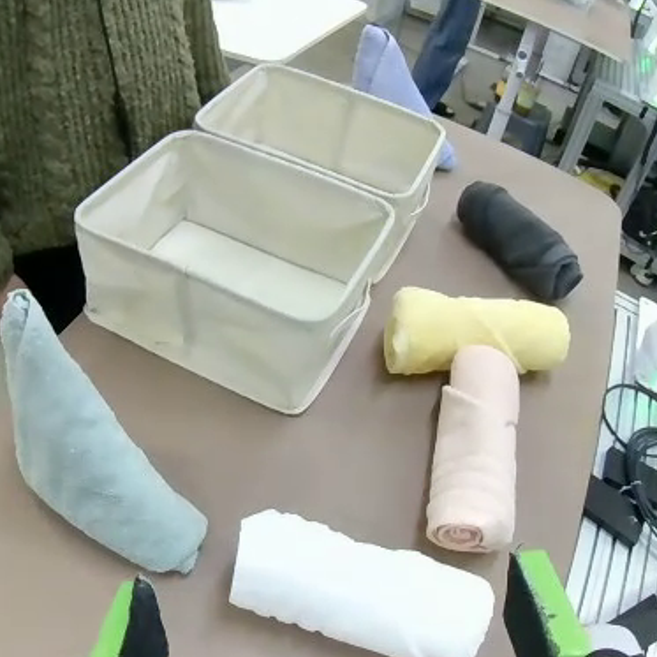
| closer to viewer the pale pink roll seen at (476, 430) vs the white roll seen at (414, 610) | the white roll |
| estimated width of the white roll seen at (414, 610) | 8.2 centimetres |
